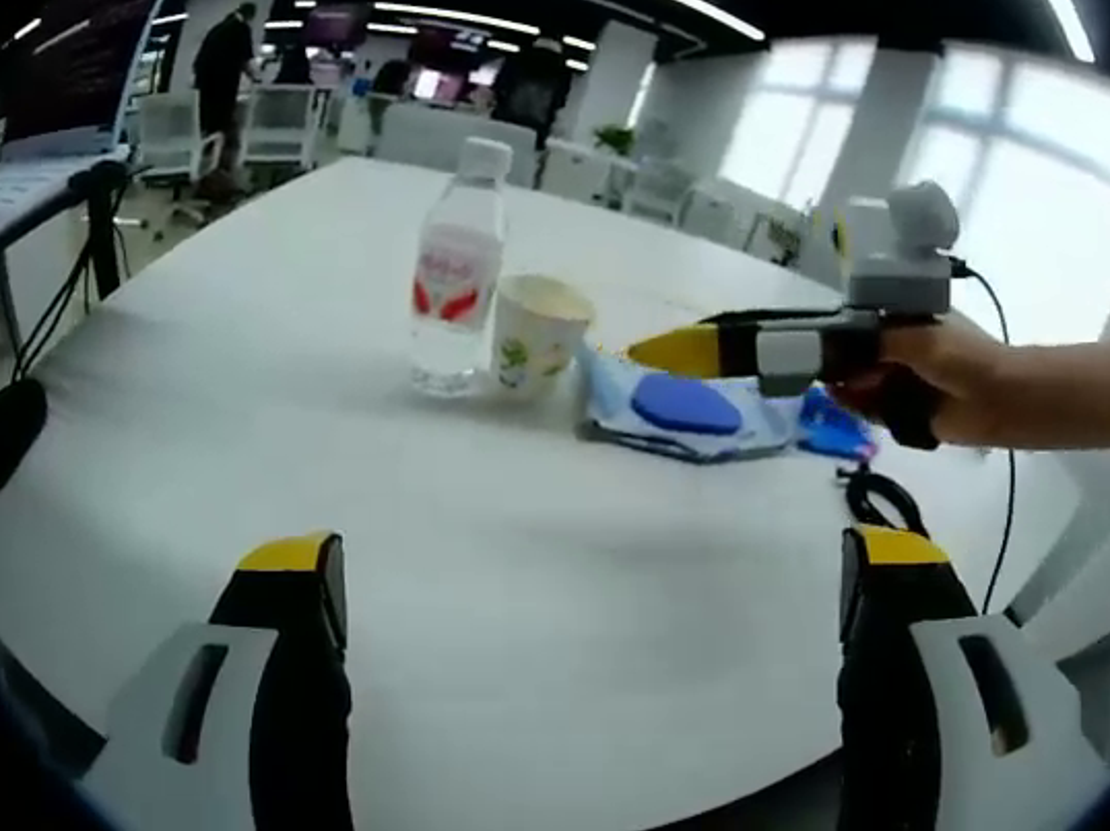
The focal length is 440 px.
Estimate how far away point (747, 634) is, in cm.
19.9
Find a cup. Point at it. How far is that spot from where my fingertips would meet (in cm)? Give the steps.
Where the fingertips would meet: at (570, 520), depth ~ 12.4 cm
Cup: at (543, 316), depth ~ 28.5 cm
Ahead = object depth - fingertip depth = 28.5 - 12.4 = 16.1 cm
Right of the fingertips ~ -2.1 cm
Down from the fingertips ~ -7.3 cm
Total distance = sqrt(ahead**2 + right**2 + down**2) = sqrt(16.1**2 + (-2.1)**2 + (-7.3)**2) = 17.8 cm
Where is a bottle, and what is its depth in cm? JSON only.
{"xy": [461, 250], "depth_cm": 25.0}
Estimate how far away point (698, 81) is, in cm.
479.2
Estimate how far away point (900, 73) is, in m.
2.01
